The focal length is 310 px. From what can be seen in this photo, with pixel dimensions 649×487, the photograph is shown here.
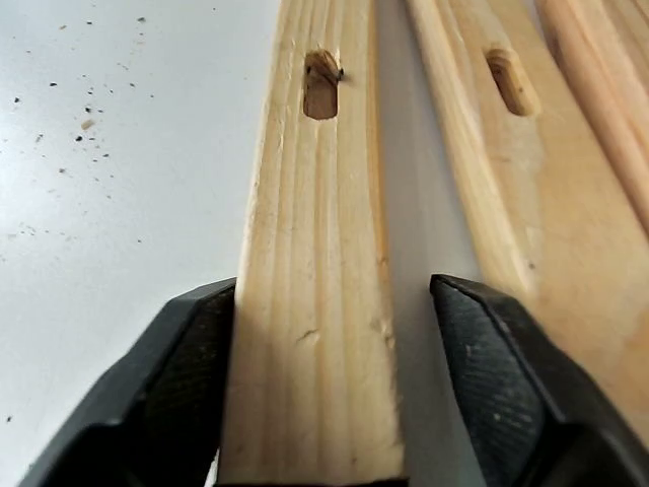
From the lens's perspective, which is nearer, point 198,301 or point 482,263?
point 198,301

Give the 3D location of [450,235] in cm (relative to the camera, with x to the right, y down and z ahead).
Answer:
(4.0, -1.0, 10.8)

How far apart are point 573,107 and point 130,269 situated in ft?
0.522

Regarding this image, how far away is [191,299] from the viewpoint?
7.1 cm

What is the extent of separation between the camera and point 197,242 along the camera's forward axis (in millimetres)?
105

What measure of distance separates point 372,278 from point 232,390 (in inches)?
1.69

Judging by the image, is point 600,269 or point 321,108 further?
point 321,108

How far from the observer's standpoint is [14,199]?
0.109 m

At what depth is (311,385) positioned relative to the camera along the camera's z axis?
0.224ft

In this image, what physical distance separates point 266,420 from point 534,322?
0.060 m

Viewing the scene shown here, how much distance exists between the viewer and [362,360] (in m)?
0.070

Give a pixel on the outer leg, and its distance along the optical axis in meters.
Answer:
(319, 255), 0.085 meters

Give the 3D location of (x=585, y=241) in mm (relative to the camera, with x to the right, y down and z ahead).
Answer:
(69, -6, 85)

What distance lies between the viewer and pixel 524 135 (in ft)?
0.321

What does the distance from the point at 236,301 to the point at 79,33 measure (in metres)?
0.158

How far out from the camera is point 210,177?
11.3cm

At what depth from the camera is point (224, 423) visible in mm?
66

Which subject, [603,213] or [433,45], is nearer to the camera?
[603,213]
